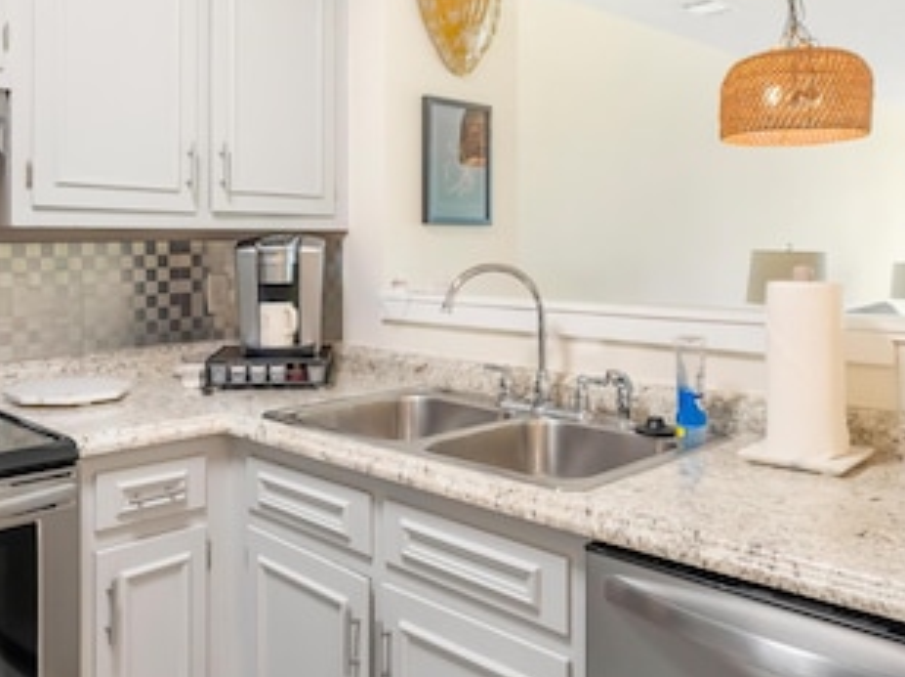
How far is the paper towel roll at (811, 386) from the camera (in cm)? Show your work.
Edge pixels: (811, 281), (804, 466)
True size ≈ 31.2 cm
Size in pixels = √((811 − 804)² + (466 − 281)²) = 185 px
Focal length ≈ 870 px
Depth = focal length × true size / size in pixels = 870 × 31.2 / 185 = 146.7 cm
